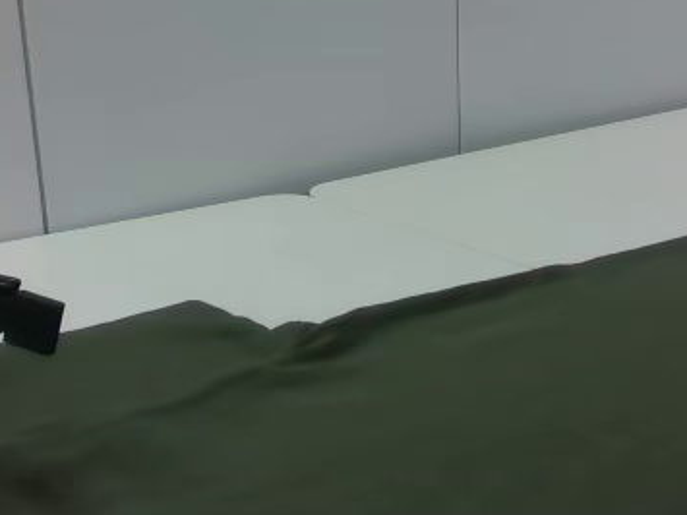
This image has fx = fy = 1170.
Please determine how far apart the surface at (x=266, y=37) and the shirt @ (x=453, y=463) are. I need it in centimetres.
52.0 centimetres
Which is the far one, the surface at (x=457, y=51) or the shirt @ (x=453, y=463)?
the surface at (x=457, y=51)
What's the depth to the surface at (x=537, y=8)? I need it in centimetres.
105.4 centimetres
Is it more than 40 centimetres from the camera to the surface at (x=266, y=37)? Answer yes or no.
yes
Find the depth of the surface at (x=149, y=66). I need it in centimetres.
85.8 centimetres
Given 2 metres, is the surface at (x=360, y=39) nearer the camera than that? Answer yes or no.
yes
